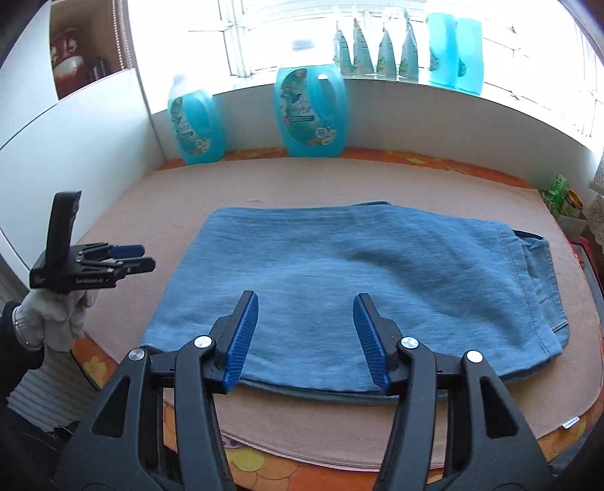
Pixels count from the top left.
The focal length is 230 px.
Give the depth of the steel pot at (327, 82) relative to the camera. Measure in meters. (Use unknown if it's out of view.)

unknown

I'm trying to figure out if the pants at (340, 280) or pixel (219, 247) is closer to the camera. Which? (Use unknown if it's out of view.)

The pants at (340, 280)

